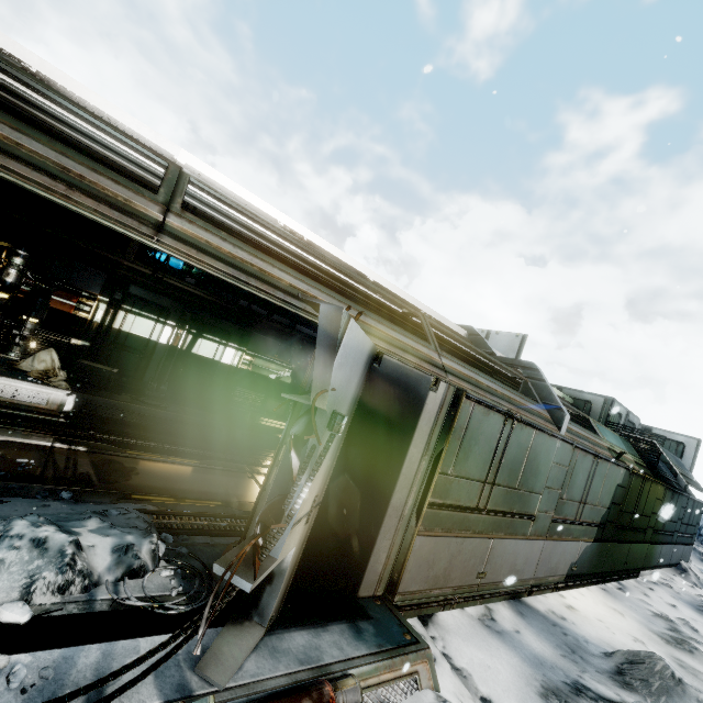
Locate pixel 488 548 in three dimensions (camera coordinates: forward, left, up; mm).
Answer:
(5227, -2033, -2932)

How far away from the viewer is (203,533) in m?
4.92

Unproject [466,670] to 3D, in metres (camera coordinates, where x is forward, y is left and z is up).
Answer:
(3.99, -1.30, -3.63)

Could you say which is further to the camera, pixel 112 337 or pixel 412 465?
pixel 112 337

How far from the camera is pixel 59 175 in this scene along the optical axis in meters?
2.30

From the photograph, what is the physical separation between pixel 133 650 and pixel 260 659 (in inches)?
36.8

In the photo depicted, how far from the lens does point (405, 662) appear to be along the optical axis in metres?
3.39

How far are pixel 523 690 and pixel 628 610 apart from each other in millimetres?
5674

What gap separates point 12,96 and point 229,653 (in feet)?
16.3

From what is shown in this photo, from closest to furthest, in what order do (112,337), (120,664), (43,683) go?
(43,683)
(120,664)
(112,337)

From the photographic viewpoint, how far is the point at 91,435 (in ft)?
22.1

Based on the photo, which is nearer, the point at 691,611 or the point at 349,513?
the point at 349,513

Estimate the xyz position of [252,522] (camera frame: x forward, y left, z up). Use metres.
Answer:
(3.42, 0.97, -1.66)

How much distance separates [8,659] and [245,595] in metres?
1.51

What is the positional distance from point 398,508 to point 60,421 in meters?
6.84

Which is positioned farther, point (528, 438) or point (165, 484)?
point (165, 484)

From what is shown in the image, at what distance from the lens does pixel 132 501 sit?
5059 mm

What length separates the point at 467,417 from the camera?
4.45 metres

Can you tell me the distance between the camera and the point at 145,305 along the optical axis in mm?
9547

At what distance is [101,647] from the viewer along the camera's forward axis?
2.42 meters

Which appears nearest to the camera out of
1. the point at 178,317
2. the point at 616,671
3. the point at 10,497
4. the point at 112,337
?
the point at 10,497

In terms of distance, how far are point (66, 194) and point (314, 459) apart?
8.00 ft

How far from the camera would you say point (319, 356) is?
7.55ft
